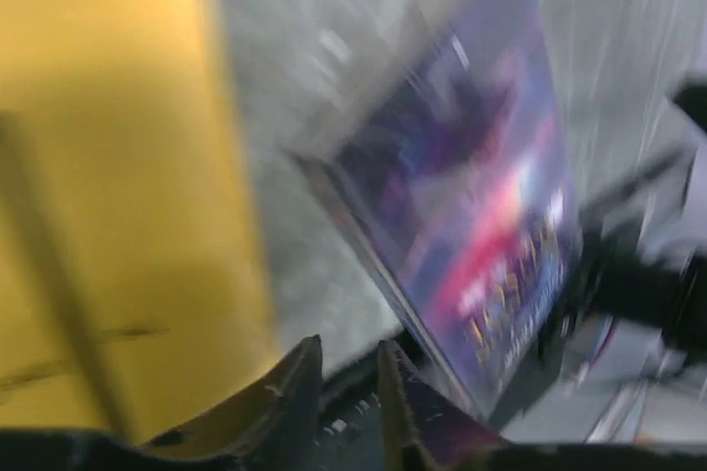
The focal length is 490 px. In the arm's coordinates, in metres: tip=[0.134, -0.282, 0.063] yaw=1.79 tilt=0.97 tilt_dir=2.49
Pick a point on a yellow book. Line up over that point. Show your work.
Yellow book: pixel (108, 82)
Where the gripper would land: (271, 317)
Offset right in the image ≈ -0.046 m
Offset up in the image ≈ 0.075 m
Image right, in the arm's axes = (cos(yaw), sin(yaw)) = (cos(1.79), sin(1.79)) = (-0.217, 0.976)
Image up, in the arm's axes = (-sin(yaw), cos(yaw)) = (-0.976, -0.217)
Move = offset right * image right + offset up * image up = -0.046 * (-0.217, 0.976) + 0.075 * (-0.976, -0.217) = (-0.063, -0.061) m
Goal = tip + move = (0.134, -0.282) + (-0.063, -0.061) = (0.071, -0.343) m
Length of the move = sqrt((-0.063)^2 + (-0.061)^2) = 0.088 m
Lined up already (within 0.02 m)? 0.088 >= 0.02, so no
